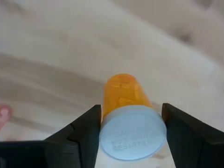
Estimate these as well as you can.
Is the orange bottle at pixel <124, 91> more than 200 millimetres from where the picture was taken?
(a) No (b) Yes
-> a
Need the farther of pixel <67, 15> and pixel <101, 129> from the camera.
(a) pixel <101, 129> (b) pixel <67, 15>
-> b
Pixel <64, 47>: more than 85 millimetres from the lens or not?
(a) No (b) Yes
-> b
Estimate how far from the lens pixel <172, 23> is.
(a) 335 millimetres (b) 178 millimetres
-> b
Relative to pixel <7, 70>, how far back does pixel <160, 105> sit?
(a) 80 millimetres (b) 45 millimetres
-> b
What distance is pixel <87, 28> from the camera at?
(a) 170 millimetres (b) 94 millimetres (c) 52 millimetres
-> a
